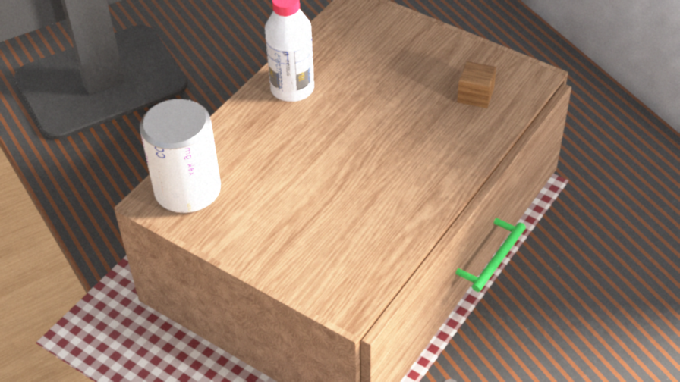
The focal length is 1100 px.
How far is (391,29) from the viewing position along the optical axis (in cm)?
141.1

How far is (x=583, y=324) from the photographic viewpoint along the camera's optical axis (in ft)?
4.284

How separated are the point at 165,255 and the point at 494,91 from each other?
44.2cm

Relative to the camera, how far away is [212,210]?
1212 mm

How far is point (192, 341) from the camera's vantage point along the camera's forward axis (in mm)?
1300

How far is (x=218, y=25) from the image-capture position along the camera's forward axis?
1.688m

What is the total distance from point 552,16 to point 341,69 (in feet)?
1.520

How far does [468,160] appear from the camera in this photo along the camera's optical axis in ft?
4.115

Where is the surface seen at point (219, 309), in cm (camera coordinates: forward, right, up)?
(122.4, -13.4, -13.3)

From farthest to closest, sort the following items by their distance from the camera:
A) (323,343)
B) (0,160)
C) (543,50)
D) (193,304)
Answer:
(0,160), (543,50), (193,304), (323,343)

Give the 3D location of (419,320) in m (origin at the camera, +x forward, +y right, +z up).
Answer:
(1.207, 0.087, -0.142)

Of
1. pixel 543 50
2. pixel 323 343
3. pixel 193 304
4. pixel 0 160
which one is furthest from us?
pixel 0 160

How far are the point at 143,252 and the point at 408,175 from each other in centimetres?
31.3

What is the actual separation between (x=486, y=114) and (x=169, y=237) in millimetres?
404

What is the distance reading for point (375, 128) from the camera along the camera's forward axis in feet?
4.238

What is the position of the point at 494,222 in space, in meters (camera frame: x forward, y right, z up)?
(1.300, 0.183, -0.037)

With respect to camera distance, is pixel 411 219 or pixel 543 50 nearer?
pixel 411 219

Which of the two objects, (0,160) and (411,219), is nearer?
(411,219)

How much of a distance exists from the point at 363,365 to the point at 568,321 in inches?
11.95

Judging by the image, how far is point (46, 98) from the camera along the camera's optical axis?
1572 millimetres

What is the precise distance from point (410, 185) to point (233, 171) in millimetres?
203

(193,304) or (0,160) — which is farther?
(0,160)

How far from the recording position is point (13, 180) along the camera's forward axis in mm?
2714
